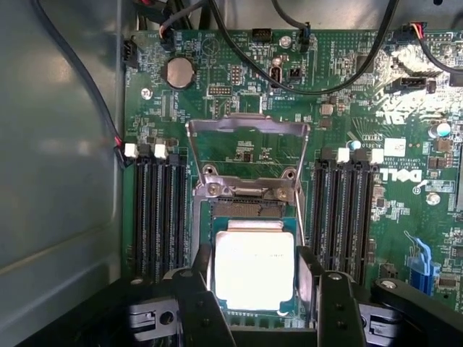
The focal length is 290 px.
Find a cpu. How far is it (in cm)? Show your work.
Location: (255, 271)
Opposite edges: (253, 311), (255, 220)
Apparent size = sqrt((255 - 253)^2 + (311 - 220)^2) = 91 px
Actual size: about 4.5 cm
Depth = focal length * actual size / apparent size = 290 * 4.5 / 91 = 14.3 cm
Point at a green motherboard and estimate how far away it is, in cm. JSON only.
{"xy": [218, 80], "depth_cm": 19.7}
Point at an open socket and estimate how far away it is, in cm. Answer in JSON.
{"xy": [246, 210], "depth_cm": 19.3}
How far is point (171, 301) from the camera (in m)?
0.10
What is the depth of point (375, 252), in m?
0.19
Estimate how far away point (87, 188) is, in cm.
17.2
